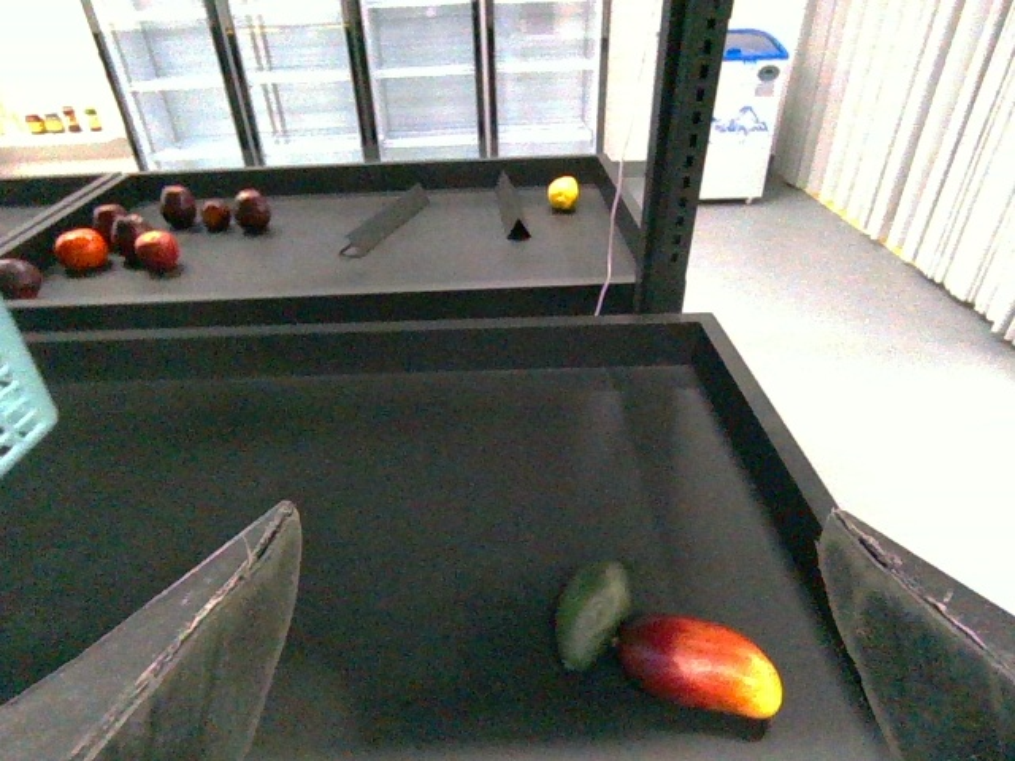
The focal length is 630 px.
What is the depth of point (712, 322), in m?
0.873
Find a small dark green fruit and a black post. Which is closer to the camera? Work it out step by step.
Small dark green fruit: at (590, 612), depth ≈ 50.5 cm
Black post: at (674, 159), depth ≈ 77.7 cm
Depths: 50.5 < 77.7
Answer: small dark green fruit
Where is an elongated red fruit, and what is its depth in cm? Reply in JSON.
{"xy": [701, 663], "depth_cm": 46.0}
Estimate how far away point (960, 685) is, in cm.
7.3
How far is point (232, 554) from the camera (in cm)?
8.4
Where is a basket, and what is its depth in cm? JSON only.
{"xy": [19, 398], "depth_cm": 42.8}
